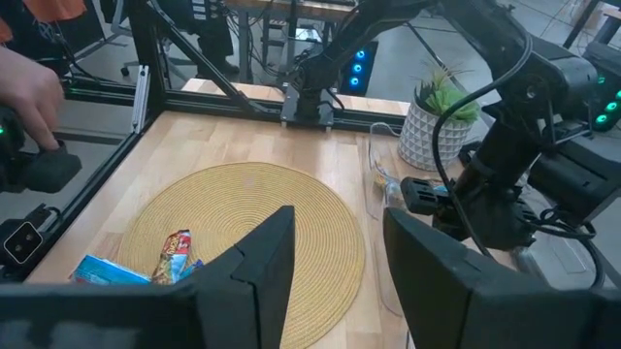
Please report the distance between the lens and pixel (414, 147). Roughly 669 mm from the viewpoint.
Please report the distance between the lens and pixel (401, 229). Roughly 87 mm from the viewpoint.
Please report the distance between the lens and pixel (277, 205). Roughly 556 mm from the viewpoint.
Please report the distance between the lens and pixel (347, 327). Roughly 405 mm from the viewpoint.
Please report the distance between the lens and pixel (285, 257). Roughly 87 mm from the viewpoint.
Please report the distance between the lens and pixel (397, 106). Roughly 892 mm from the viewpoint.
